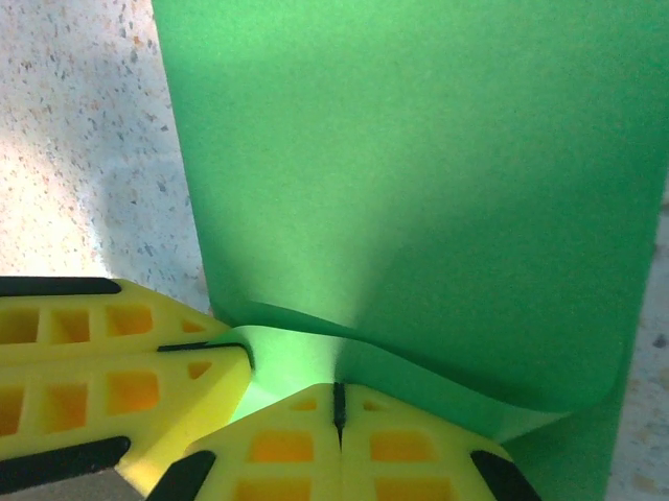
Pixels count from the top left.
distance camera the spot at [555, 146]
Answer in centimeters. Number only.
5.4
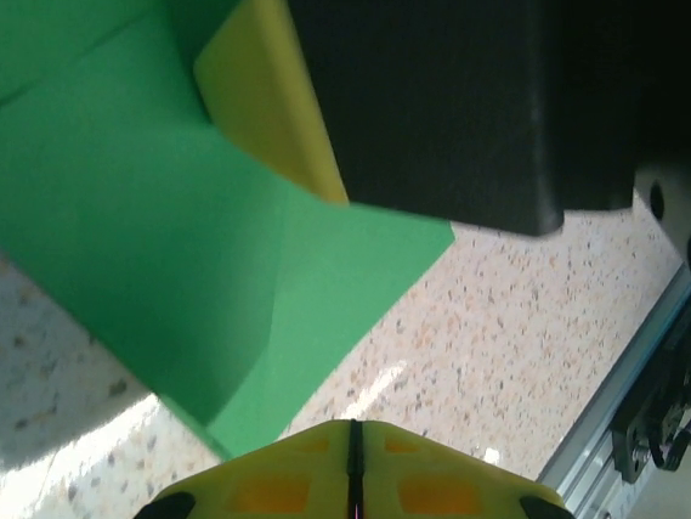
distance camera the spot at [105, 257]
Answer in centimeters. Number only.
9.2
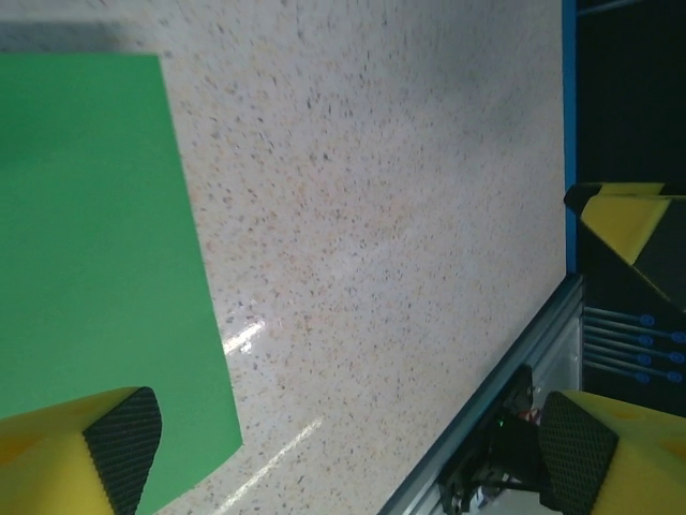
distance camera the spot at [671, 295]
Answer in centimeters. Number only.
20.4
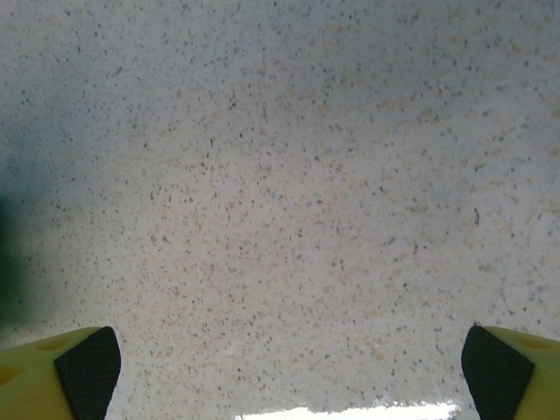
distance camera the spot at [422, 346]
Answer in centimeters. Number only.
18.2
